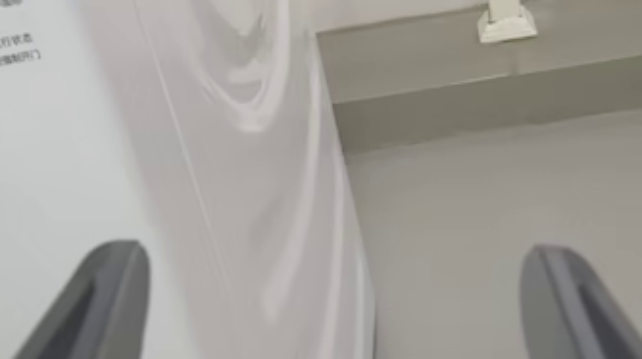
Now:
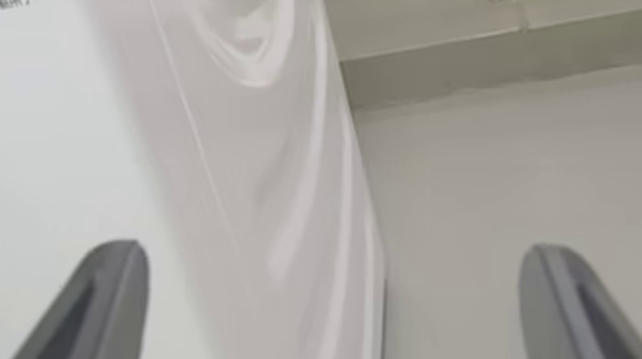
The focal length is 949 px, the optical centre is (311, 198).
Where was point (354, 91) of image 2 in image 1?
[347, 133]
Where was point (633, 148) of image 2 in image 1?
[619, 193]
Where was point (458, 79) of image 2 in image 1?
[449, 122]
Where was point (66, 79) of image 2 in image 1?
[73, 129]
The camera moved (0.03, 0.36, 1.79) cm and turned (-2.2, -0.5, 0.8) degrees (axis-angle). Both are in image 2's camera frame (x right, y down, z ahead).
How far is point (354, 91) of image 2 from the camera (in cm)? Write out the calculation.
Match in image 1: (347, 133)
Lens distortion: small
Corrected for the turn = (347, 133) rotated by (2.2, 0.5, -0.8) degrees = (354, 96)
Disparity in y = 96 − 91 = 5 px, too small to triangulate
Depth ≈ 121.5 cm
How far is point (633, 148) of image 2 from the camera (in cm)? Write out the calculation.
Match in image 1: (619, 193)
Lens distortion: small
Corrected for the turn = (619, 193) rotated by (2.2, 0.5, -0.8) degrees = (628, 152)
Disparity in x = 628 − 633 = -5 px, too small to triangulate
Depth ≈ 100.0 cm
